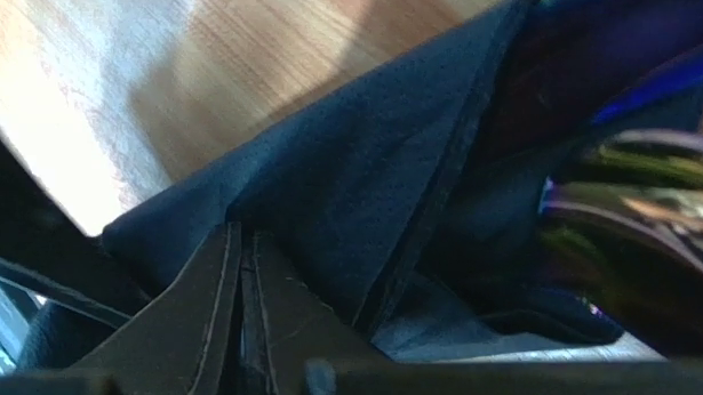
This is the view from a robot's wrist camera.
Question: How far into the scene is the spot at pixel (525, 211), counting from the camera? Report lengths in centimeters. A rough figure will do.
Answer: It's roughly 11 centimeters from the lens.

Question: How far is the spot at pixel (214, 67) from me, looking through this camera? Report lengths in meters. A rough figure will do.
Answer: Maybe 0.14 meters.

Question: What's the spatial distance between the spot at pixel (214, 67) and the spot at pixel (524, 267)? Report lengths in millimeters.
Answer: My estimate is 72 millimeters.

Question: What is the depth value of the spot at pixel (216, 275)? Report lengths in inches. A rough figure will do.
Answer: About 4 inches.

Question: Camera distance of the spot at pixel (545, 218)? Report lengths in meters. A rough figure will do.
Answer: Somewhere near 0.10 meters.

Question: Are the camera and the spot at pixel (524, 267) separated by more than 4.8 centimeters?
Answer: Yes

